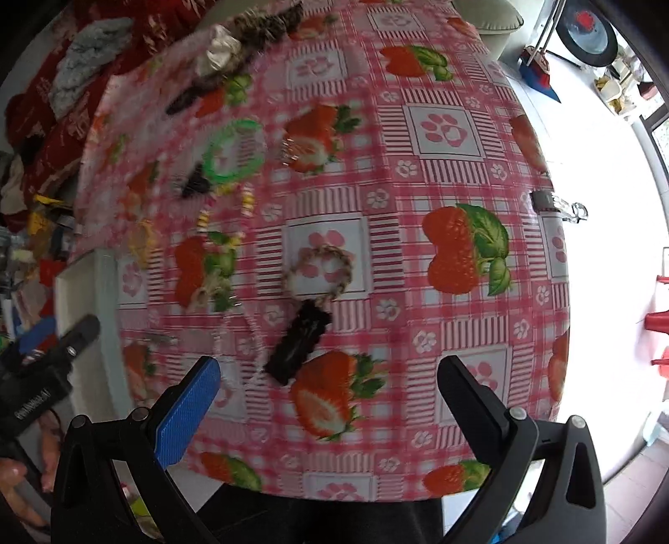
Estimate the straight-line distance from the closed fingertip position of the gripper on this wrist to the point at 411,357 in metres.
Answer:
0.10

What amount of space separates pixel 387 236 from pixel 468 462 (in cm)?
23.8

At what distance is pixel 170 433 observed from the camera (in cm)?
6.3

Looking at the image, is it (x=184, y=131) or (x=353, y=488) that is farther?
(x=184, y=131)

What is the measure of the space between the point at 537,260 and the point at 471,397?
0.643 ft

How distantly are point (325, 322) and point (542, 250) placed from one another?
0.22 meters

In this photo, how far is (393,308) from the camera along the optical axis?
0.21 meters

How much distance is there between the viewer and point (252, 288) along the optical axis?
23.0cm

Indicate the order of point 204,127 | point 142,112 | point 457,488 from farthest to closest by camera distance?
point 142,112 > point 204,127 > point 457,488

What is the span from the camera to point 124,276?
266mm

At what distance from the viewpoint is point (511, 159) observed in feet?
0.63

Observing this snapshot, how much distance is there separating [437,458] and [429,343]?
120mm

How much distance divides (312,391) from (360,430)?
58mm

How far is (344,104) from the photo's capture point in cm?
22.3

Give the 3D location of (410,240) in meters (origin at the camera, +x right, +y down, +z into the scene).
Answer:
(0.069, -0.038, 0.206)

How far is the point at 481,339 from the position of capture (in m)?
0.19

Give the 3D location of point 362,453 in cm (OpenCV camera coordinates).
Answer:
(3.2, 15.8, 20.4)

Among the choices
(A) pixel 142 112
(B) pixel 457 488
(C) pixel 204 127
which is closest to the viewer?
(B) pixel 457 488

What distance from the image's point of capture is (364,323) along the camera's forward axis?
21.0 centimetres

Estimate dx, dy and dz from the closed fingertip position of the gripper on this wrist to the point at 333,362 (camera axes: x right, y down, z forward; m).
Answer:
(0.003, 0.028, 0.084)

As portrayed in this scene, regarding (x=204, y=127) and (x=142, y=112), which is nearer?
(x=204, y=127)

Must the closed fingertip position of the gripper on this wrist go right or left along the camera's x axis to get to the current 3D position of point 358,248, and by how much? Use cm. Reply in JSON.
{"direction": "right", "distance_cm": 2.4}

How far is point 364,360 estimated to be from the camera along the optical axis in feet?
0.69

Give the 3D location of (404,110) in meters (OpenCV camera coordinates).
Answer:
(0.079, -0.180, 0.211)

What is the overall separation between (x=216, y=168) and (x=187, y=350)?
0.20 metres

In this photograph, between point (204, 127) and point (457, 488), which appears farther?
point (204, 127)

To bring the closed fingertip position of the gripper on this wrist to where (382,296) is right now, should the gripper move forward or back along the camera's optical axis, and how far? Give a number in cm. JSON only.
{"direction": "forward", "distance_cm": 8.0}
